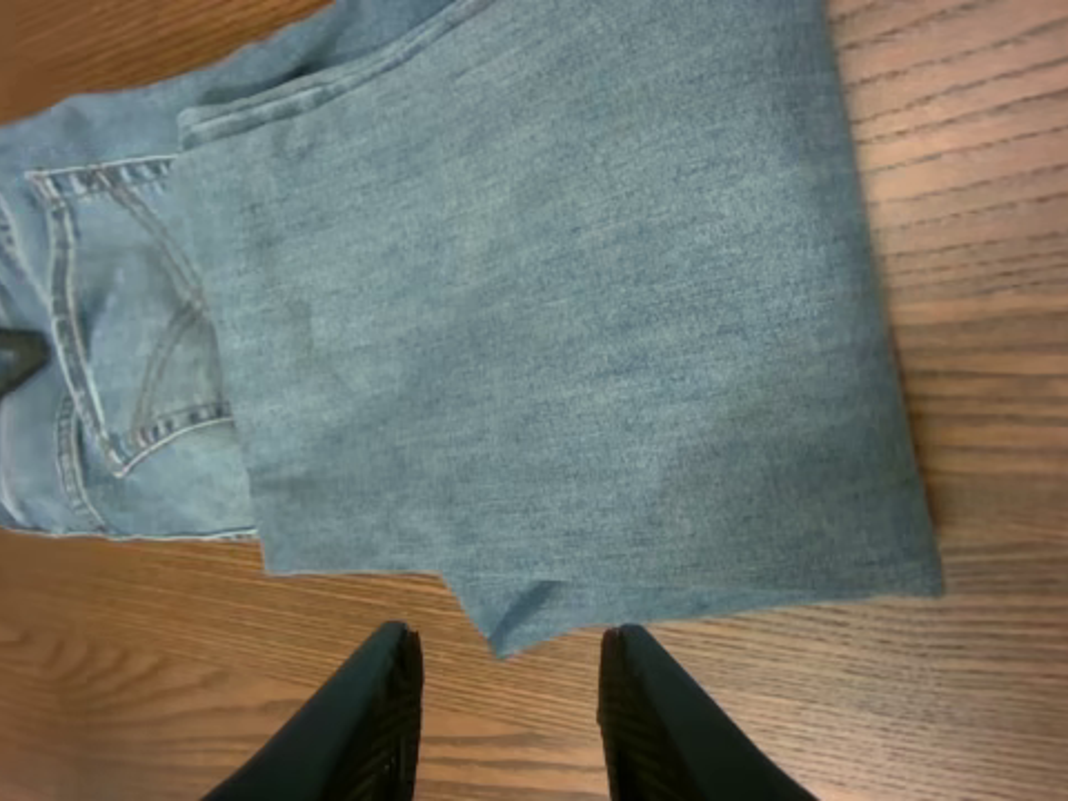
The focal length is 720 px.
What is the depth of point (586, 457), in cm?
23.8
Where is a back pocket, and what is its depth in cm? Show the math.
Location: (136, 343)
Edges: (91, 167), (160, 446)
Span in pixels = sqrt((160 - 91)^2 + (446 - 167)^2) = 287 px
Physical span ≈ 12.8 cm
Distance = focal length * physical span / span in pixels = 720 * 12.8 / 287 = 32.1 cm
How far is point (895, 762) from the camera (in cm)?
23.4
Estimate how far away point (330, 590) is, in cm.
33.5
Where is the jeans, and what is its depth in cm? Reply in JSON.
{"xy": [432, 265], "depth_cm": 25.6}
